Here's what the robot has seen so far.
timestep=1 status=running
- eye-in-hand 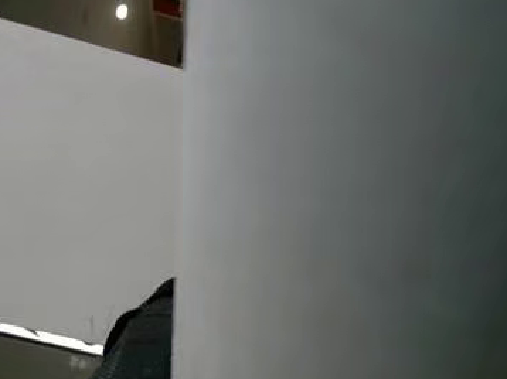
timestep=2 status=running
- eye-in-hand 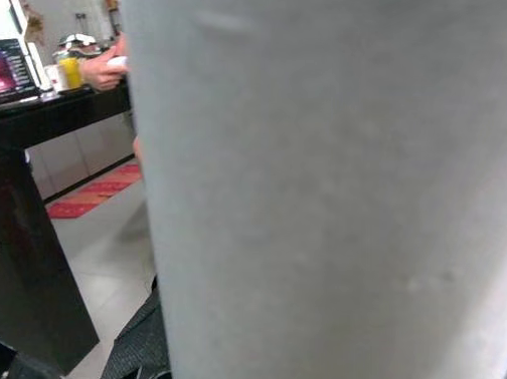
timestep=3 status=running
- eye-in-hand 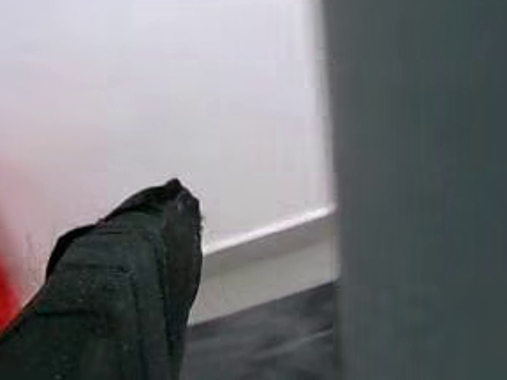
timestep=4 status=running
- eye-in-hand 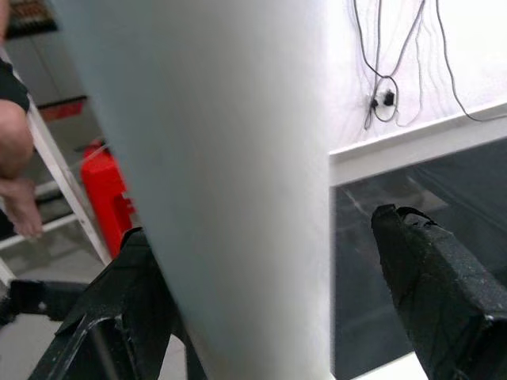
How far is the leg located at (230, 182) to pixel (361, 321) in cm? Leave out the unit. 20.5
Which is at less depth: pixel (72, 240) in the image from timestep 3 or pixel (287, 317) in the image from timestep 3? pixel (72, 240) in the image from timestep 3
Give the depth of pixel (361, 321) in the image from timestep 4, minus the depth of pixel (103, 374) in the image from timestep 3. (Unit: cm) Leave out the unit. 15.1
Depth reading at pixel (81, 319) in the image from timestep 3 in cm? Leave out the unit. 7.2
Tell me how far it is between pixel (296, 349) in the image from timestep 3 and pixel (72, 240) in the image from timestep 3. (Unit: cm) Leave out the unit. 23.0
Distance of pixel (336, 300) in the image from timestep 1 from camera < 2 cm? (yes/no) No.
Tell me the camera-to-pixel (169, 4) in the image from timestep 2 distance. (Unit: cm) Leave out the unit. 4.7
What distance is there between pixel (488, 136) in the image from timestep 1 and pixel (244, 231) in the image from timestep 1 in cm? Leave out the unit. 2.0
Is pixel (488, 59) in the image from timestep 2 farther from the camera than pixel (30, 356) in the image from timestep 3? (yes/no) No.
